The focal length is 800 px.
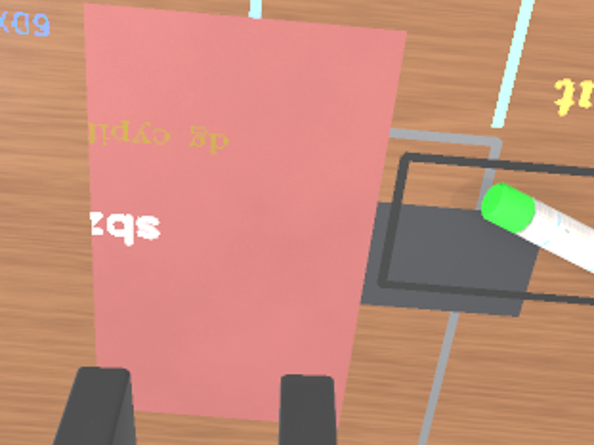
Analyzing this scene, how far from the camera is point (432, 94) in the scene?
0.747 feet

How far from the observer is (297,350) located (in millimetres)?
281

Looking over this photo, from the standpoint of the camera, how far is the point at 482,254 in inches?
10.17

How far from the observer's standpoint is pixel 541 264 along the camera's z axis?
0.854ft

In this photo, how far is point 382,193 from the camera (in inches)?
9.68

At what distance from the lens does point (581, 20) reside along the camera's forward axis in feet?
0.71
